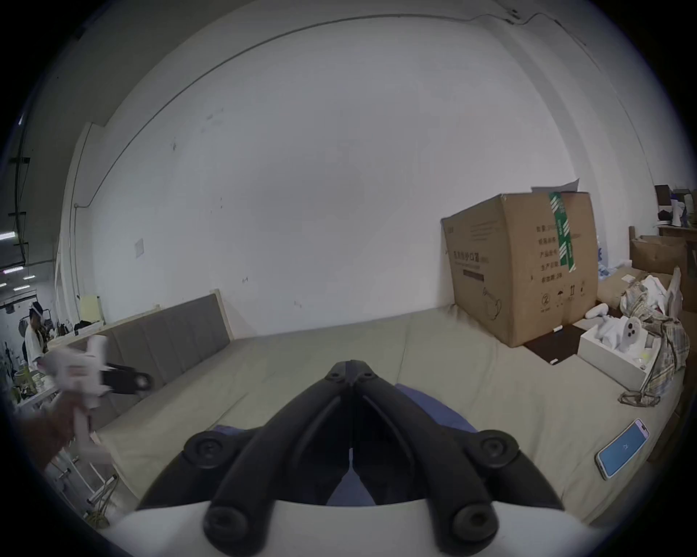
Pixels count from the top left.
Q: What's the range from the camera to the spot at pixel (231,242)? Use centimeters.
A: The spot at pixel (231,242) sits about 123.4 centimeters away.
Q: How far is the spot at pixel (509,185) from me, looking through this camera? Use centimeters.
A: It's roughly 97.6 centimeters from the lens.
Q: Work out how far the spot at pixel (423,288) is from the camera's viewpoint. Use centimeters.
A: About 114.1 centimeters.
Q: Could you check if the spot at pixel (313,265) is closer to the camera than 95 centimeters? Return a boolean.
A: False
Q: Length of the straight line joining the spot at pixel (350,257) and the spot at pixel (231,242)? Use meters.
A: I get 0.818 meters.
